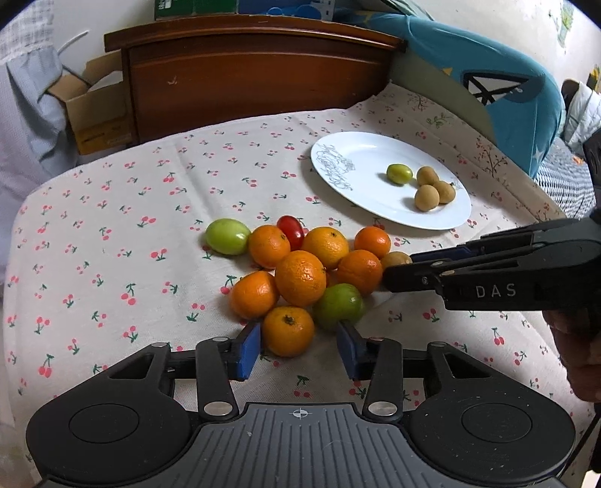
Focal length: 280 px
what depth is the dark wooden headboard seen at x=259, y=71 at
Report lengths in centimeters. The depth is 35.7 centimeters.
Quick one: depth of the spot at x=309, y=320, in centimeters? Approximately 16.3 centimeters.
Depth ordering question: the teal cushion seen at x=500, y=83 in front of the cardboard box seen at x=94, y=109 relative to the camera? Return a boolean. true
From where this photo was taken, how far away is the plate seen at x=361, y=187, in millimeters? Somewhere near 291 millimeters.
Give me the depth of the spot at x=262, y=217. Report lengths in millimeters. 246 millimeters, roughly.
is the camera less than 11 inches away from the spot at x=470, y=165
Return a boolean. false
